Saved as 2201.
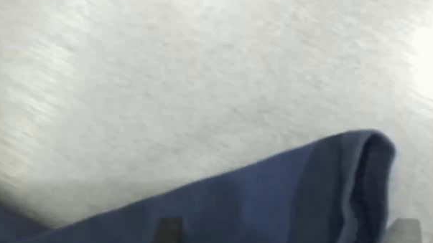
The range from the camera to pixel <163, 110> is 176 mm.
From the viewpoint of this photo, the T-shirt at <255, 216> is 166 mm away.
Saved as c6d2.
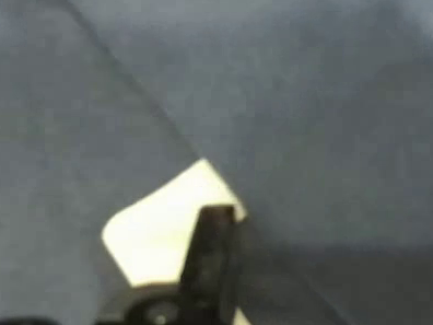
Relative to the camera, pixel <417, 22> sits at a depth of 136 mm.
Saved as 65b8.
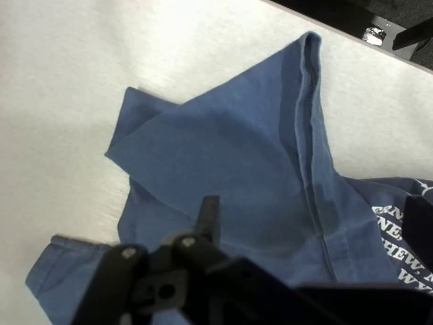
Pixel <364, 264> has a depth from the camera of 241 mm.
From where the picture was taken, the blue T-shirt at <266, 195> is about 248 mm away.
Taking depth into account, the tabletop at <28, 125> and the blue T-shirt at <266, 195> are 201 mm apart.
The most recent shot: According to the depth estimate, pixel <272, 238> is 256 mm from the camera.
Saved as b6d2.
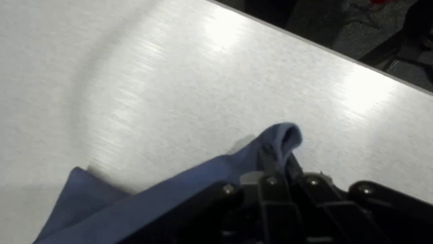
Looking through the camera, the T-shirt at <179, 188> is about 177 mm away.
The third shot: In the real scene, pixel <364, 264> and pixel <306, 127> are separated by 110 mm, point to point.
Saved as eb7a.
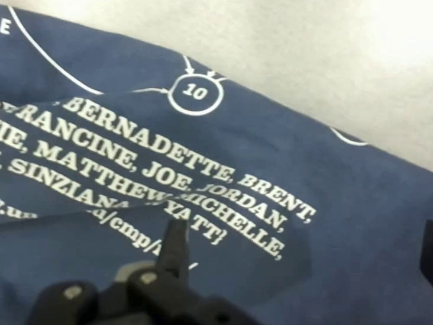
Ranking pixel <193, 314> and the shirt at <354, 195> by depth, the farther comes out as the shirt at <354, 195>.
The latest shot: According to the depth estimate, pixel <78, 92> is 258 mm from the camera.
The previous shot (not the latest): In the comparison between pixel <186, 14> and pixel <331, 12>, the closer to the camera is pixel <186, 14>.
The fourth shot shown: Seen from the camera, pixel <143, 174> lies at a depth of 197 mm.
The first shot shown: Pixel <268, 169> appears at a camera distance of 169 mm.
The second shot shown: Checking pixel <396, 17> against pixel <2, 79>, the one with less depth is pixel <396, 17>.
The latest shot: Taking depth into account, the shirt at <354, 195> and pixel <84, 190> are 159 mm apart.
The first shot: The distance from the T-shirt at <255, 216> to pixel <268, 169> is 16 mm.
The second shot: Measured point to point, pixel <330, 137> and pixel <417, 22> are 26 mm apart.
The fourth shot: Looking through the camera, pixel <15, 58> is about 204 mm away.
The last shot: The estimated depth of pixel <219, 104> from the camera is 254 mm.
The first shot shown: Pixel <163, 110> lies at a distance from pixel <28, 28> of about 52 mm.
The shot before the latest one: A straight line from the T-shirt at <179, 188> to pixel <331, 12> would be 848 mm long.
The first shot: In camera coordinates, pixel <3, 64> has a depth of 178 mm.
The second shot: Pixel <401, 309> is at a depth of 154 mm.
